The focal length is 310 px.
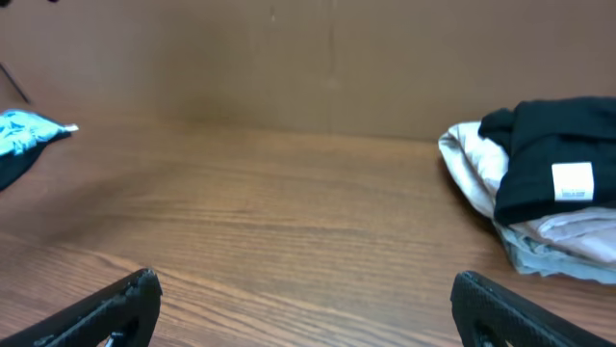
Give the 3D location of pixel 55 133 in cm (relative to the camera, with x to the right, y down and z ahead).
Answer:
(-52.8, -8.2, 65.3)

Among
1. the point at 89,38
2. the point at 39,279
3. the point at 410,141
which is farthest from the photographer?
the point at 89,38

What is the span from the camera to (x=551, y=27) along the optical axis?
1.441 ft

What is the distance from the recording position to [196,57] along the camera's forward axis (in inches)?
24.08

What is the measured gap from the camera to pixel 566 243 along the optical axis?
305 mm

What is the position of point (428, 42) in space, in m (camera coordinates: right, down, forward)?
(0.195, -0.204, 0.489)

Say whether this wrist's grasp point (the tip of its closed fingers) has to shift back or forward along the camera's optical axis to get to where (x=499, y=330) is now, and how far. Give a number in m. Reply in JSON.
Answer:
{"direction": "back", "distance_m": 0.021}

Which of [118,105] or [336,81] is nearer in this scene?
[336,81]

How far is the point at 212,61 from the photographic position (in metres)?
0.609

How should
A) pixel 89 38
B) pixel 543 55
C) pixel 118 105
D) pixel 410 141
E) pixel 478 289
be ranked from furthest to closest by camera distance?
pixel 118 105
pixel 89 38
pixel 410 141
pixel 543 55
pixel 478 289

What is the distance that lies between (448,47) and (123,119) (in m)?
0.708

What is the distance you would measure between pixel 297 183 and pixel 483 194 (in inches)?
10.40

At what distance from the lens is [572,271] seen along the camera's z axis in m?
0.335

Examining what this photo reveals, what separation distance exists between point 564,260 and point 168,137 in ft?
2.216

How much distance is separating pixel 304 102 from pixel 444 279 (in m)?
0.399

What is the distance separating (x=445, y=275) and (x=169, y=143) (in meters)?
0.550

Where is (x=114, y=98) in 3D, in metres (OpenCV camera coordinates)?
(-0.458, -0.176, 0.743)

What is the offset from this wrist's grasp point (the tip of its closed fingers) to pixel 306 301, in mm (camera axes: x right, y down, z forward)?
(2, 105, 244)

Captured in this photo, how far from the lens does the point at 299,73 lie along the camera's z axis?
577mm

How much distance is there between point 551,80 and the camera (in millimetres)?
481

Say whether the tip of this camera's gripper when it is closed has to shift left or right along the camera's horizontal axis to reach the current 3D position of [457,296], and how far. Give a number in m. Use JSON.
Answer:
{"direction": "right", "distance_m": 0.046}

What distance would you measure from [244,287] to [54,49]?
0.726 meters

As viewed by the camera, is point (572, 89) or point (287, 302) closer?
point (287, 302)

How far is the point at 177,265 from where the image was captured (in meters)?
0.385

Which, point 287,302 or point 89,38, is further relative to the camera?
point 89,38

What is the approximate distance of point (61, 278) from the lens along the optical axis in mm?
376

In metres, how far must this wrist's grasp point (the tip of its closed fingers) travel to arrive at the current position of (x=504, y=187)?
0.292
